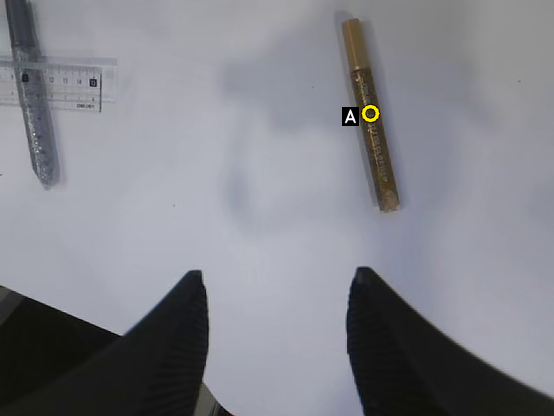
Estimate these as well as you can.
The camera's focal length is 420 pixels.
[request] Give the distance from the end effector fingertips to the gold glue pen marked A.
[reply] 7.3 inches
